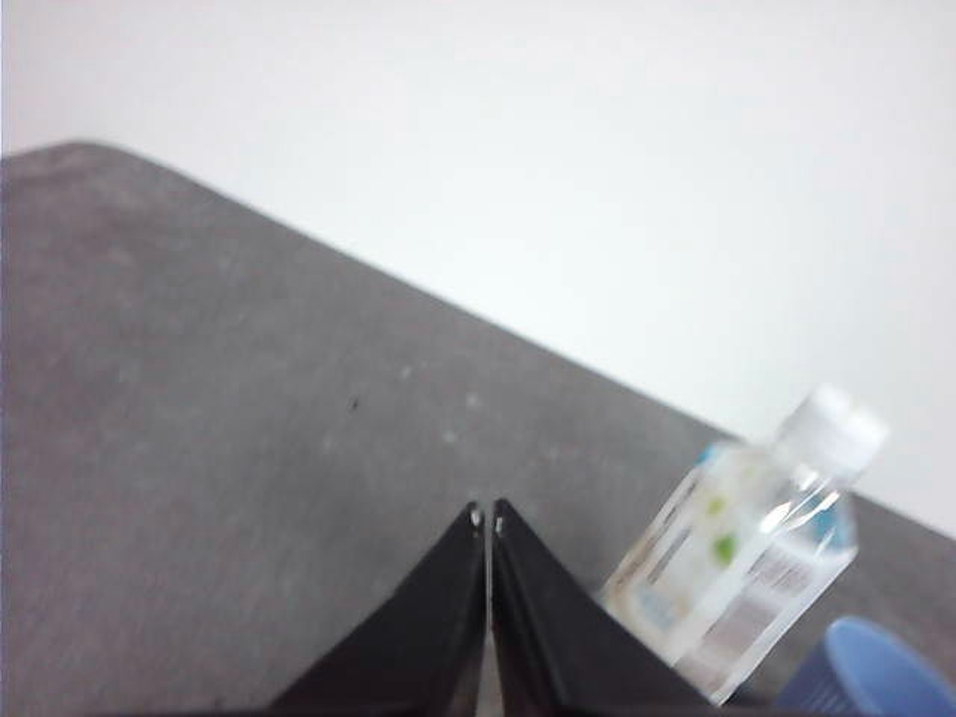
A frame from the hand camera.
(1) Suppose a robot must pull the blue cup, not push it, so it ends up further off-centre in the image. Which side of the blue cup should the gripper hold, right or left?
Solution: right
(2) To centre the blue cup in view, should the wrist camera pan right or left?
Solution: right
